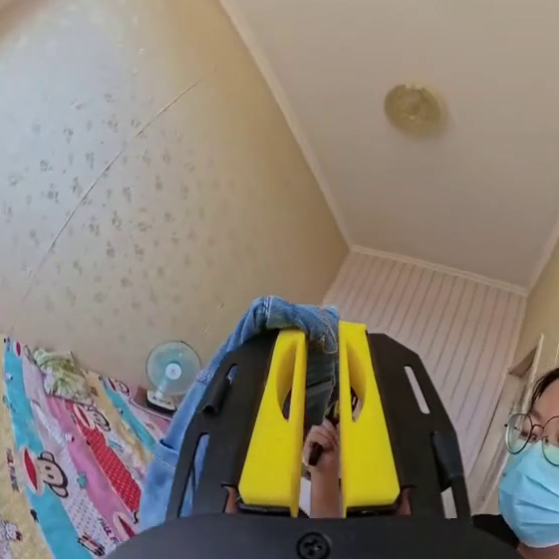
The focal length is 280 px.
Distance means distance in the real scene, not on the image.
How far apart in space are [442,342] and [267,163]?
2099mm

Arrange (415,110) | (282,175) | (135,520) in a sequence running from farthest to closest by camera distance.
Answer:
(282,175) → (415,110) → (135,520)

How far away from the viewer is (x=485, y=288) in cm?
221.0

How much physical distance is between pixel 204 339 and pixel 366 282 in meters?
1.734

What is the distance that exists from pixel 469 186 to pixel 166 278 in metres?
2.074

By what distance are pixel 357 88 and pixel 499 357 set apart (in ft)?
7.724

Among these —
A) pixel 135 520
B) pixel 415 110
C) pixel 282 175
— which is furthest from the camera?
pixel 282 175

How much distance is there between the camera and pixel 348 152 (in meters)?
2.026

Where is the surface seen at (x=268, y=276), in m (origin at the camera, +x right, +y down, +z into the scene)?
(-0.091, -0.026, 2.349)

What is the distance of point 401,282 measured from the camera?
105.64 inches

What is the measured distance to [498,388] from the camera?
1.757 m

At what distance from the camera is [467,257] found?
2152 mm

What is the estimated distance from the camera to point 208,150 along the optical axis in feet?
5.644

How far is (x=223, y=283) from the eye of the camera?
2.049m

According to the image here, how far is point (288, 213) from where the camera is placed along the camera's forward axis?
7.675 feet

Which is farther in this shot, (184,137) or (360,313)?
(360,313)

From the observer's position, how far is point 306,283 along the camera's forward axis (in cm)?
271.7

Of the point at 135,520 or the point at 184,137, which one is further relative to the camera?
the point at 184,137

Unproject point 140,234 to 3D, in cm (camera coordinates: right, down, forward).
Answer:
(-80.6, -27.9, 156.4)

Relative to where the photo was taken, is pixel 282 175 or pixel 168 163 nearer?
pixel 168 163

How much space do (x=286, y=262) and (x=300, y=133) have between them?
1.074m

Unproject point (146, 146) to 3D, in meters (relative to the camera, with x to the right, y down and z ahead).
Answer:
(-0.760, -0.761, 1.453)

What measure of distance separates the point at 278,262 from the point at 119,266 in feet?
4.157
